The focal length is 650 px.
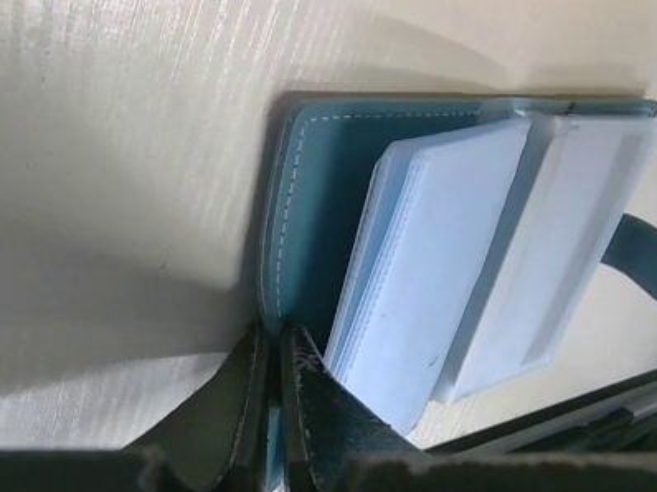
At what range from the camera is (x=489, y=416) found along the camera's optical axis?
0.935ft

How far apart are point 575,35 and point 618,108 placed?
0.039 meters

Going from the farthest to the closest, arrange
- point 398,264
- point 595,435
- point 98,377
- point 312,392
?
point 595,435
point 398,264
point 98,377
point 312,392

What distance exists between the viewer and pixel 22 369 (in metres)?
0.112

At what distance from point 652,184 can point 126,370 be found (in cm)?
21.9

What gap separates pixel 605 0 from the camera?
0.174m

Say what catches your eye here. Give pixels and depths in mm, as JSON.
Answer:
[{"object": "teal-blue folding card holder", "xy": [319, 184], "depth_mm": 131}]

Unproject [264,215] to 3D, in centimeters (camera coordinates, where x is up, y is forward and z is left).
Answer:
(0.6, 13.0, 1.3)

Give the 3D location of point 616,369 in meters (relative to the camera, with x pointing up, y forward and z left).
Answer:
(-0.070, 0.377, -0.163)

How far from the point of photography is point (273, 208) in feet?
0.419

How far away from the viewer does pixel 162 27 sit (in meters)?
0.099

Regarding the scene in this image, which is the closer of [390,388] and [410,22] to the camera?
[410,22]

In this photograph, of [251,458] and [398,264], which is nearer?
[251,458]

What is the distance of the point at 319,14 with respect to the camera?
117 millimetres

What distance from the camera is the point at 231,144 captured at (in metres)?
0.118

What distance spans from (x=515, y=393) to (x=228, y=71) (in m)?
0.227

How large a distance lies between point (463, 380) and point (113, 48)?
0.144 meters

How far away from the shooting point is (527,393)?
0.302 meters
